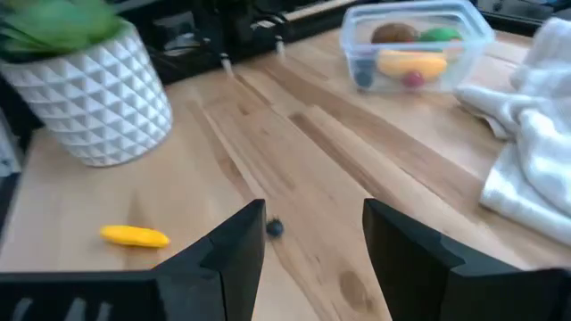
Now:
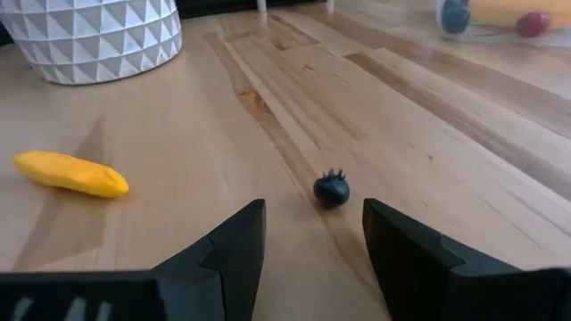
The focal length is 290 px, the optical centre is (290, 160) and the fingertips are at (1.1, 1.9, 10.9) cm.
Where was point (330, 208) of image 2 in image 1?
[274, 239]
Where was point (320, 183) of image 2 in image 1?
[268, 224]
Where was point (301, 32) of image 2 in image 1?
[258, 93]
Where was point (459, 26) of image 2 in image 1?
[366, 81]
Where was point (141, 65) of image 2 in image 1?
[149, 145]
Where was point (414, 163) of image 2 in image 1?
[322, 203]
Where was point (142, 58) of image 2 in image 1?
[149, 140]
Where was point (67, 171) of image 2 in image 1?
[133, 235]
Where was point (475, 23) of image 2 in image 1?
[380, 74]
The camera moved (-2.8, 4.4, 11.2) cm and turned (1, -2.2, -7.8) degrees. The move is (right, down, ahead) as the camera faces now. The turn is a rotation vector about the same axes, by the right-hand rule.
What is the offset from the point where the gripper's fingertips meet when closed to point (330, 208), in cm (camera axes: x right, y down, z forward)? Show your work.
Match in image 1: (274, 239)
Lens distortion: small
With the camera's turn undone = (274, 239) rotated by (-1, 2.2, 7.8) degrees = (274, 242)
Shift in x = 274 - 330 = -56 px
Pixels from centre = 274 - 290 = -16 px
Depth = (focal length · move right - pixels from centre · move ahead) / shift = (290 · (-2.8) - (-16) · 11.2) / (-56) = (-812 - (-179.2)) / (-56) = -632.8 / (-56) = 11.3 cm
Right of the camera = (x - centre x) · depth / focal length = (330 - 290) · 11.3 / 290 = 1.6 cm
Down from the camera = (y - centre y) · depth / focal length = (208 - 160) · 11.3 / 290 = 1.9 cm
From the fingertips = (right, down, depth) - fingertips = (1.6, 1.9, 11.3) - (1.1, 1.9, 10.9) = (0.5, 0.0, 0.4) cm
If I closed now, would that point be between the fingertips? yes
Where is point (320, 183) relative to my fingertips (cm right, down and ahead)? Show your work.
Match in image 1: (268, 224)
Lens distortion: small
With the camera's turn undone = (268, 224) rotated by (-1, 2.2, 7.8) degrees = (270, 226)
Shift in x = 270 - 320 = -50 px
Pixels from centre = 270 - 290 = -20 px
Depth = (focal length · move right - pixels from centre · move ahead) / shift = (290 · (-2.8) - (-20) · 11.2) / (-50) = (-812 - (-224)) / (-50) = -588 / (-50) = 11.8 cm
Right of the camera = (x - centre x) · depth / focal length = (320 - 290) · 11.8 / 290 = 1.2 cm
Down from the camera = (y - centre y) · depth / focal length = (183 - 160) · 11.8 / 290 = 0.9 cm
From the fingertips = (right, down, depth) - fingertips = (1.2, 0.9, 11.8) - (1.1, 1.9, 10.9) = (0.1, -1.0, 0.9) cm
If I closed now, would that point be between the fingertips? maybe
